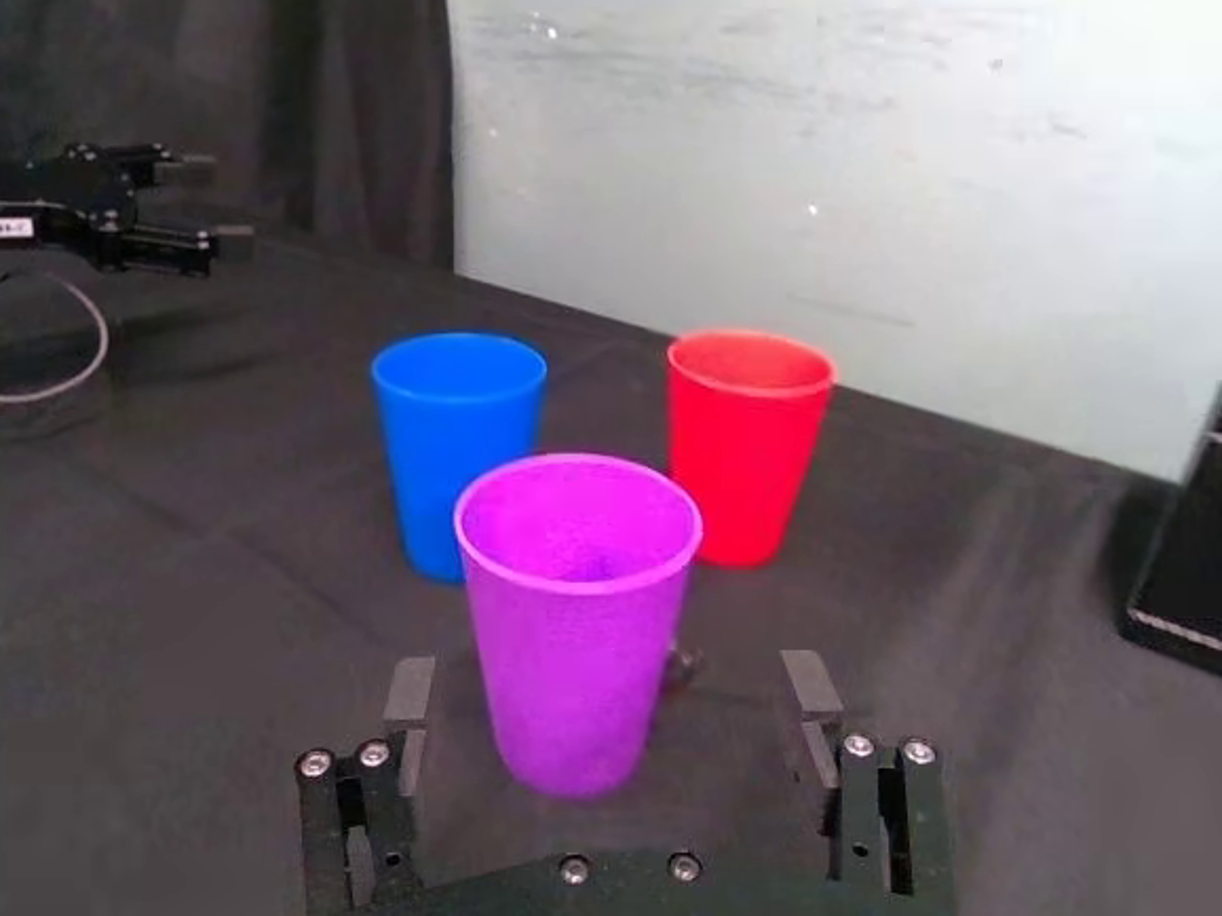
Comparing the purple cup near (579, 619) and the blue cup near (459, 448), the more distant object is the blue cup.
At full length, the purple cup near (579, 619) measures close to 9.7 cm.
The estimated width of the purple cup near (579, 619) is 5.2 cm.
